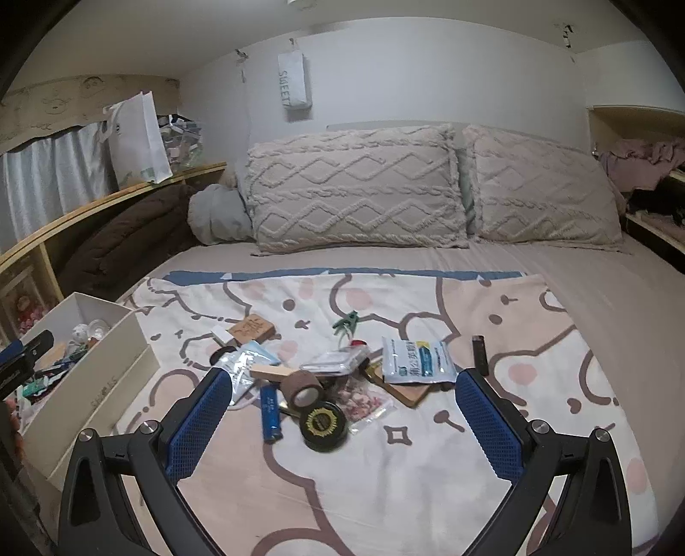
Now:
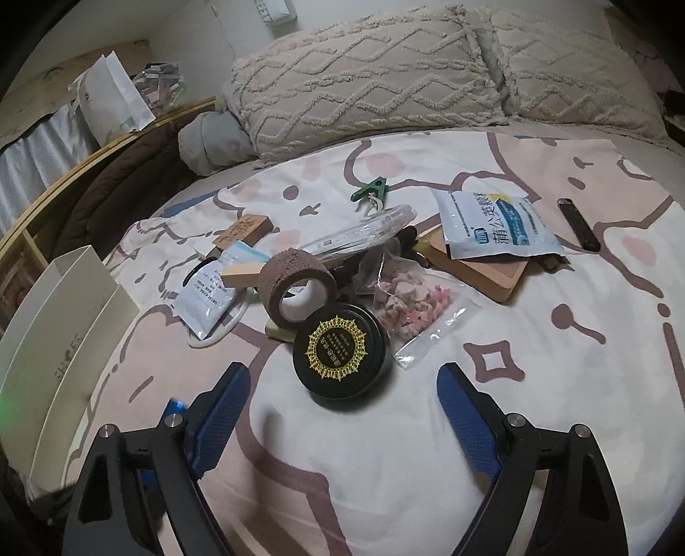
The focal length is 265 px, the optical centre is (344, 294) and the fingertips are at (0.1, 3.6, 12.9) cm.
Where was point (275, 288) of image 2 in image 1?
[295, 391]
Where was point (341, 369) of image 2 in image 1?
[324, 432]
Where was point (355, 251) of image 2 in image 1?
[334, 375]
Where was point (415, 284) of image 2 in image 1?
[363, 394]
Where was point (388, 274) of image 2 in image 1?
[350, 387]
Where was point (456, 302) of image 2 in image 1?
[383, 405]
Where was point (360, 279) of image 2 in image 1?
[335, 388]
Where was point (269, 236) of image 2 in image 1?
[274, 341]
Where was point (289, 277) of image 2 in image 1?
[302, 387]
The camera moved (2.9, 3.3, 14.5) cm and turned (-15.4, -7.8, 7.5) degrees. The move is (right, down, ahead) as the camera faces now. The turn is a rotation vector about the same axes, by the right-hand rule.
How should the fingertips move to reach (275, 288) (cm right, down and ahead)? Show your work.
Match in image 1: (295, 391)
Lens distortion: small
With the camera's turn undone = (295, 391) rotated by (15.4, 7.8, -7.5) degrees = (341, 318)
Shift in x = 341 - 275 = 66 px
Pixels from centre = 341 - 344 = -3 px
Depth = (focal length · move right - pixels from centre · move ahead) / shift = (265 · 2.9 - (-3) · 14.5) / 66 = (768.5 - (-43.5)) / 66 = 812 / 66 = 12.3 cm
Right of the camera = (x - centre x) · depth / focal length = (275 - 344) · 12.3 / 265 = -3.2 cm
Down from the camera = (y - centre y) · depth / focal length = (288 - 294) · 12.3 / 265 = -0.3 cm
From the fingertips = (right, down, depth) - fingertips = (-3.2, -0.3, 12.3) - (0.1, 3.6, 12.9) = (-3.3, -3.9, -0.6) cm
Would the fingertips close on that exact spot? no
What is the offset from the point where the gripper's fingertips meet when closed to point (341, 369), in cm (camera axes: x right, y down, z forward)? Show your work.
Match in image 1: (324, 432)
Lens distortion: significant, but it mostly cancels in the depth
With the camera's turn undone = (324, 432) rotated by (15.4, 7.8, -7.5) degrees = (373, 350)
Shift in x = 373 - 341 = 32 px
Pixels from centre = 373 - 344 = 29 px
Depth = (focal length · move right - pixels from centre · move ahead) / shift = (265 · 2.9 - 29 · 14.5) / 32 = (768.5 - 420.5) / 32 = 348 / 32 = 10.9 cm
Right of the camera = (x - centre x) · depth / focal length = (341 - 344) · 10.9 / 265 = -0.1 cm
Down from the camera = (y - centre y) · depth / focal length = (369 - 294) · 10.9 / 265 = 3.1 cm
From the fingertips = (right, down, depth) - fingertips = (-0.1, 3.1, 10.9) - (0.1, 3.6, 12.9) = (-0.2, -0.5, -2.0) cm
Would the fingertips close on that exact spot? yes
